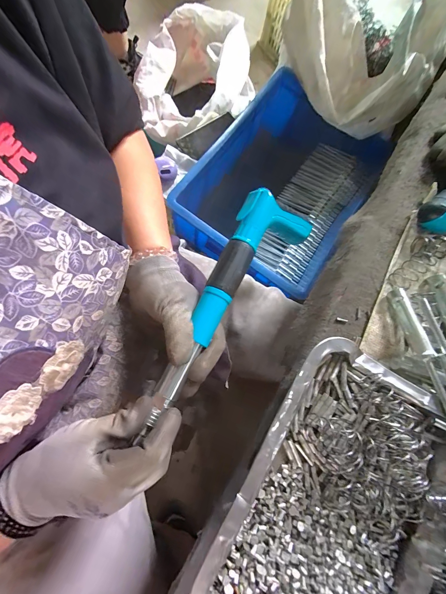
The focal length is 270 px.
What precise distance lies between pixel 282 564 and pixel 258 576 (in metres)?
0.023

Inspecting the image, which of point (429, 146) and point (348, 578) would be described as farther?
point (429, 146)

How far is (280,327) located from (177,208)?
0.870ft

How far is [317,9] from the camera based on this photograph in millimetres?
422

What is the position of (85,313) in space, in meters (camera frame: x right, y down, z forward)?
(-0.105, 0.013, 0.209)

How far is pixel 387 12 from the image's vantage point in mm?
653

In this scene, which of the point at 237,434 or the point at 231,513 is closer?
the point at 231,513

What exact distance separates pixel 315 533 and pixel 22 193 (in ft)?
1.132

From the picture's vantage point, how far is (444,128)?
0.351 metres

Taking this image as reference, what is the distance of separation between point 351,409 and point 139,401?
0.646 ft

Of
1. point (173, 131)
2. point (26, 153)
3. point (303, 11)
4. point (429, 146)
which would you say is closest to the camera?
point (26, 153)

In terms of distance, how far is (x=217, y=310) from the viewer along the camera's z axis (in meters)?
0.279

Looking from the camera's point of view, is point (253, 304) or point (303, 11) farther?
point (303, 11)

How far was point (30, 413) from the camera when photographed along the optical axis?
0.633 ft

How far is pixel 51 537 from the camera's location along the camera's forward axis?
31.2 cm

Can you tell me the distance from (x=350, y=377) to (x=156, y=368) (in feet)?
0.623

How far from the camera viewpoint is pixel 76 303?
0.200 metres

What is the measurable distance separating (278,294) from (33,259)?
13.20 inches

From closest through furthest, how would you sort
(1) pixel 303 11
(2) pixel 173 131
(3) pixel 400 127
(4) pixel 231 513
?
(4) pixel 231 513
(1) pixel 303 11
(3) pixel 400 127
(2) pixel 173 131

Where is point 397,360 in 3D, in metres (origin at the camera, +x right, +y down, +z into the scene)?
(0.182, 0.067, 0.285)

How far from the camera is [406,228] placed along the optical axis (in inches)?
12.90

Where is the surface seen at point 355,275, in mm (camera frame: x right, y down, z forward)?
(146, -24, 302)

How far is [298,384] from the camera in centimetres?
24.3
